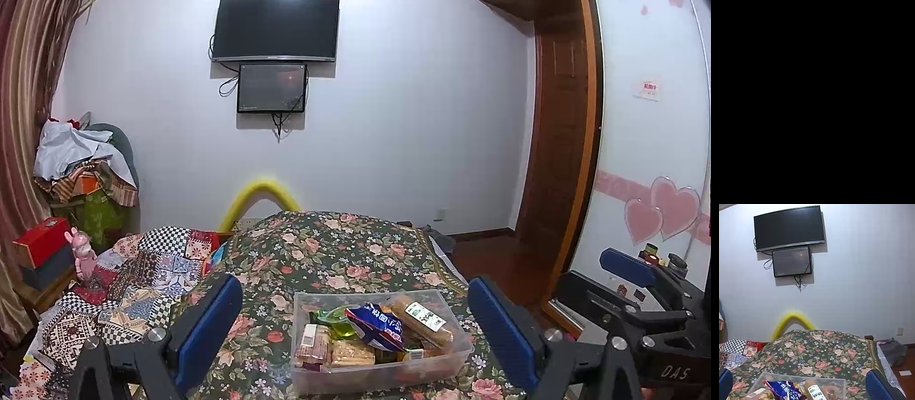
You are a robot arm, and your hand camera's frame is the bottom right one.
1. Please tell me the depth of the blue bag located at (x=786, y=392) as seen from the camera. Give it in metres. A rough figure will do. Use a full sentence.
The blue bag located at (x=786, y=392) has a depth from the camera of 0.30m.
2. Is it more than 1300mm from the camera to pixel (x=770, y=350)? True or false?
false
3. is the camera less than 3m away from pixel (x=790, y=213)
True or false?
true
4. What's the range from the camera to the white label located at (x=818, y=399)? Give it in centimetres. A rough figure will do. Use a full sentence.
From the lens, the white label located at (x=818, y=399) is about 29cm away.
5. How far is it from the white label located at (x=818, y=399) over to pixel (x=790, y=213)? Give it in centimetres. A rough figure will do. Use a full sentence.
The actual distance between the white label located at (x=818, y=399) and pixel (x=790, y=213) is close to 167cm.
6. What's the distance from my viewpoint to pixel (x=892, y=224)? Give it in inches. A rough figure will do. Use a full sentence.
Pixel (x=892, y=224) is at a depth of 60in.
